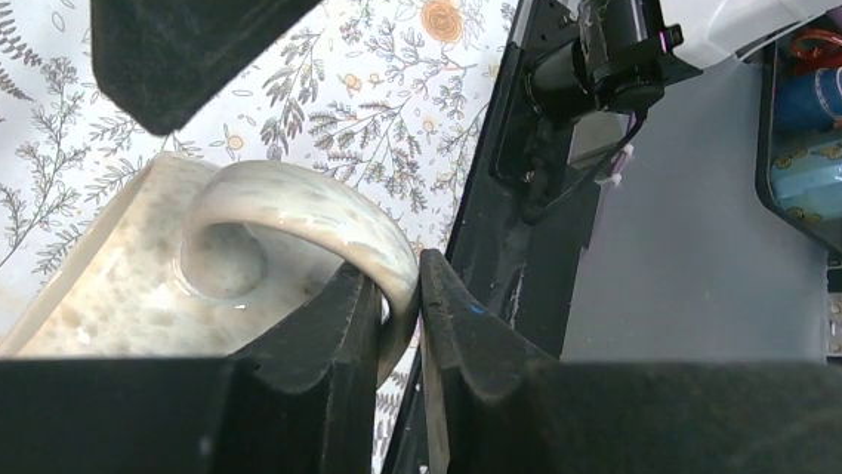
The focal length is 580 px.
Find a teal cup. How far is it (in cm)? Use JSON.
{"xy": [829, 181], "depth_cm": 60.4}
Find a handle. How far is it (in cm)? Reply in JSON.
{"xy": [293, 200], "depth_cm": 10.8}
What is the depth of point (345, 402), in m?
0.064
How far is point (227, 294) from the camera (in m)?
0.123
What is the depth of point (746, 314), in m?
0.590
